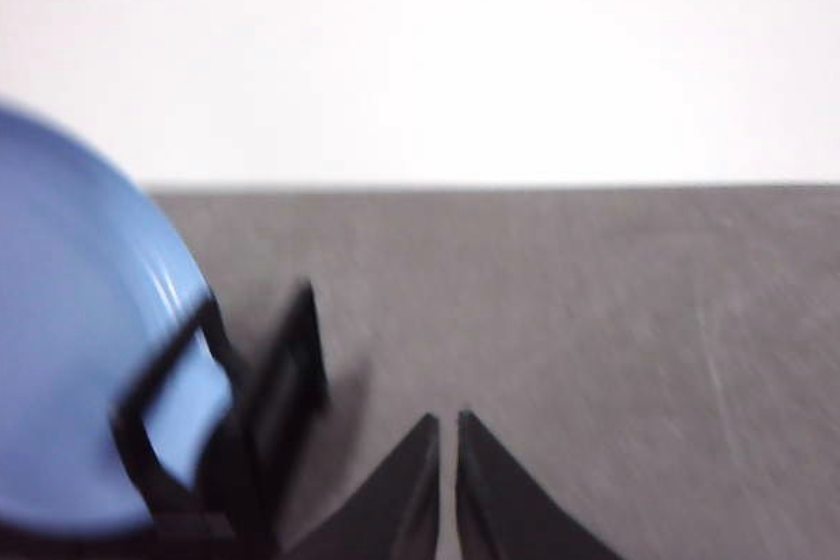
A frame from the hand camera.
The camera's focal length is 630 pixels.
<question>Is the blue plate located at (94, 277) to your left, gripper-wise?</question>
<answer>Yes.</answer>
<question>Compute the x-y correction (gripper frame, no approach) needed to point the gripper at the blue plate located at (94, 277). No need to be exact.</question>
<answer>0.19 m left, 0.05 m down.</answer>
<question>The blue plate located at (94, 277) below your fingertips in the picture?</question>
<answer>No.</answer>
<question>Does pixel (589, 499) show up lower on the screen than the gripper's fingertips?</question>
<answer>Yes.</answer>
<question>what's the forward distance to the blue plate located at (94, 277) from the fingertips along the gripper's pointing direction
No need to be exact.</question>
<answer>0.21 m forward.</answer>
